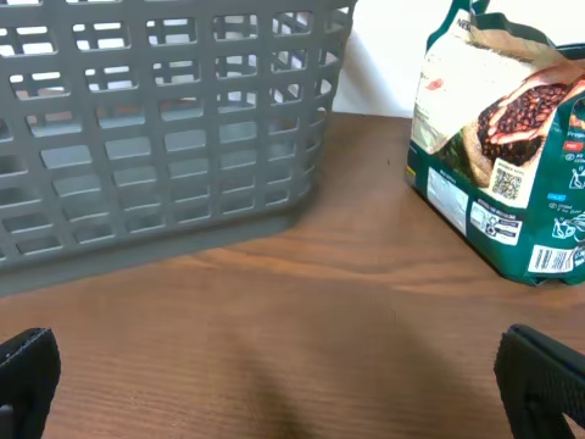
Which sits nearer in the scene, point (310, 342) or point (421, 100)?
point (310, 342)

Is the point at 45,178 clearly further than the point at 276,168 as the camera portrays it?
No

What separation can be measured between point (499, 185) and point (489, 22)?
13.5 centimetres

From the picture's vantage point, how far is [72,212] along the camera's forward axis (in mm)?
267

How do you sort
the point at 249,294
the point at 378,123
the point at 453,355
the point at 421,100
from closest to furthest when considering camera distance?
1. the point at 453,355
2. the point at 249,294
3. the point at 421,100
4. the point at 378,123

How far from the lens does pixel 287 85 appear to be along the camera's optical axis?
269mm

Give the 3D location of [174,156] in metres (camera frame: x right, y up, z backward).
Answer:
(-0.081, 0.043, -0.267)

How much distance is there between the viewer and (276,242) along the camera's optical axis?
371mm

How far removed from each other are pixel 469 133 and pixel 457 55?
81 mm

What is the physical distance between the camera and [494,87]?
1.028ft

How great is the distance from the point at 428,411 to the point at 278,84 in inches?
9.12

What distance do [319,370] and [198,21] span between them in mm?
231

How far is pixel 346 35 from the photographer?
0.886 ft

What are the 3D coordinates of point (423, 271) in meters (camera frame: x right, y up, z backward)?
(0.114, -0.045, -0.348)

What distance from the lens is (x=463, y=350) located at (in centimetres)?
28.5

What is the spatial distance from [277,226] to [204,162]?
0.362 feet

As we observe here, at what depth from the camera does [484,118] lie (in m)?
0.314

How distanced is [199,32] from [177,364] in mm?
212

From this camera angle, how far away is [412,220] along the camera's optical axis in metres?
0.406

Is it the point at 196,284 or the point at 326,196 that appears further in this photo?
the point at 326,196

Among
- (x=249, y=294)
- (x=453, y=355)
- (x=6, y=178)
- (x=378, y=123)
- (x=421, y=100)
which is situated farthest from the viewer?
(x=378, y=123)

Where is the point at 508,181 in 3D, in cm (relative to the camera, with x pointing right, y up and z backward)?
(16.0, 2.8, -29.5)

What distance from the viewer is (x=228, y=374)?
0.263 meters
